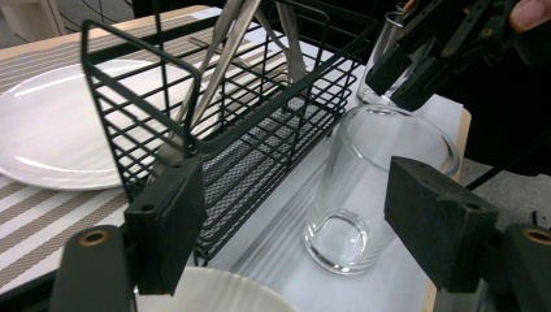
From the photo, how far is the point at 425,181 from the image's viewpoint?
8.1cm

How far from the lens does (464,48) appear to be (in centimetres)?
18.7

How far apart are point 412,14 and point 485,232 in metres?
0.24

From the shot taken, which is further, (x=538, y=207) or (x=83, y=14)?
(x=83, y=14)

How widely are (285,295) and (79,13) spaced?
2.46 meters

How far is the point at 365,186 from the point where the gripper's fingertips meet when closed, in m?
0.04

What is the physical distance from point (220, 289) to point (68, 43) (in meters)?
0.41

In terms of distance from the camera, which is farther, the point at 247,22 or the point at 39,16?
the point at 39,16

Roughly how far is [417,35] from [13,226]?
33.9 cm

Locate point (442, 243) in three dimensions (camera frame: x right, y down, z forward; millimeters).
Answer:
(44, 23, 73)

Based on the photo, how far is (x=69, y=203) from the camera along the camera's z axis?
0.21 m

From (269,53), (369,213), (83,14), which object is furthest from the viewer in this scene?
(83,14)

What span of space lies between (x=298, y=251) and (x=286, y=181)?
0.232 feet

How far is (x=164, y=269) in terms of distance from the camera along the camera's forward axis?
0.230ft

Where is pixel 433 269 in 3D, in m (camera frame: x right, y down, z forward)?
(0.044, 0.031, 0.078)

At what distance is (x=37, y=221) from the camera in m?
0.20

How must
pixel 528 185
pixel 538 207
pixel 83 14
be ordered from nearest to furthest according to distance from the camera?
pixel 538 207 < pixel 528 185 < pixel 83 14

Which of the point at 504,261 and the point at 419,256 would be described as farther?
the point at 419,256

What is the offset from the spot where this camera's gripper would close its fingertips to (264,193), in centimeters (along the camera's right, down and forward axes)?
(-1.7, 2.0, 9.9)

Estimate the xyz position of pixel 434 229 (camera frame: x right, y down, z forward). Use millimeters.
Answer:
(44, 20, 76)

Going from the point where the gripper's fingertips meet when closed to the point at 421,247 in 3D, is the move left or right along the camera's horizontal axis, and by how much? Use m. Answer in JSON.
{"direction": "right", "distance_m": 0.034}

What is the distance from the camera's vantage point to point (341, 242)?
0.18m

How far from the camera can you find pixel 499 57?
0.19 metres

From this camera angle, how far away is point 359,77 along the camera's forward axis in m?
0.44

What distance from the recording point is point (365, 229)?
0.528ft

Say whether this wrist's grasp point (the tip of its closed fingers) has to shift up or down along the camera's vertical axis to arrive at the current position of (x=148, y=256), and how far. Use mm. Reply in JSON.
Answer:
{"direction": "down", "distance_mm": 17}

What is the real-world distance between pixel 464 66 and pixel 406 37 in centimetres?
5.7
